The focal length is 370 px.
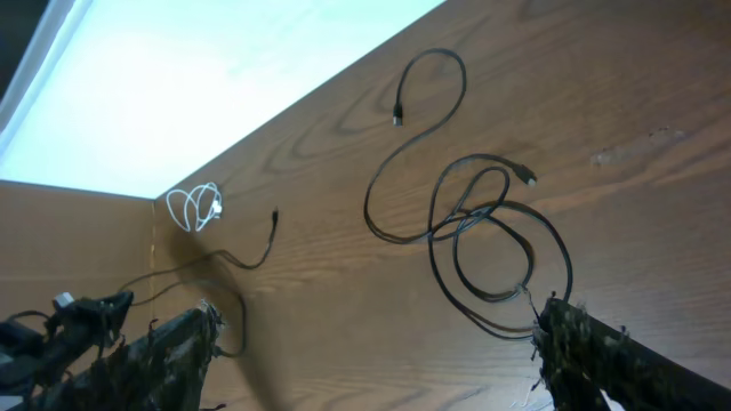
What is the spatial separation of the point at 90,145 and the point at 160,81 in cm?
27.9

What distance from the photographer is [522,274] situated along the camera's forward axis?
17.15 inches

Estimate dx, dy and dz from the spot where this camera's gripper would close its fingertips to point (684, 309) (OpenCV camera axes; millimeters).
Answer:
(303, 65, 250)

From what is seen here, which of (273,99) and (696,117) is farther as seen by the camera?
(273,99)

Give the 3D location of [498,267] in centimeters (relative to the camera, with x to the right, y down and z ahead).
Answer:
(16.7, 7.9, 45.3)

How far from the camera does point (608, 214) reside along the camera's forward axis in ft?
1.281

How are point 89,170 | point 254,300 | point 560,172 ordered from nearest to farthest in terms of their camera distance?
point 560,172 < point 254,300 < point 89,170

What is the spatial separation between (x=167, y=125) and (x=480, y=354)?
0.701 m

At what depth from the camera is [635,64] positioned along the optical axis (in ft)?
1.291

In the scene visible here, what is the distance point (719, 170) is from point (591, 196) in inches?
4.11

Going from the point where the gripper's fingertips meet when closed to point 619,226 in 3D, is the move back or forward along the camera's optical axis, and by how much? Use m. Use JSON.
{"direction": "forward", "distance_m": 0.288}

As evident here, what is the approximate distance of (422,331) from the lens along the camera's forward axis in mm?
504

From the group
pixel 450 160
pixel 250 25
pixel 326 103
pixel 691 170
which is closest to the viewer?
pixel 691 170

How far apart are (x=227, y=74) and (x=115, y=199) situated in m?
0.601

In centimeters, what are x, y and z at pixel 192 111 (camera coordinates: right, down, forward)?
(-32.9, -17.9, 71.5)

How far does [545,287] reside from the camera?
0.418m

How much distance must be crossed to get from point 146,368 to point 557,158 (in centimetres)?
45.5

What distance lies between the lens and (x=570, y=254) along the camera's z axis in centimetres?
40.7

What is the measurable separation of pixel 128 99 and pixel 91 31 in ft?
0.524

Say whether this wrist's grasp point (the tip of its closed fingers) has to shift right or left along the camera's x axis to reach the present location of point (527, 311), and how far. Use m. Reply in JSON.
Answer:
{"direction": "right", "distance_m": 0.191}

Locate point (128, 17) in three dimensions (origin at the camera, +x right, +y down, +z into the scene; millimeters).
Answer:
(-319, -254, 501)

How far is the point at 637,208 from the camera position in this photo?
1.232 feet

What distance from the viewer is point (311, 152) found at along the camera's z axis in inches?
27.05

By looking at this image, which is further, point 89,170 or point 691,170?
point 89,170

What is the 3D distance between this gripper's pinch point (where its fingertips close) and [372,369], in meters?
0.496

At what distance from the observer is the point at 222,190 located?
33.64 inches

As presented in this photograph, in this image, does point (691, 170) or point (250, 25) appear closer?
point (691, 170)
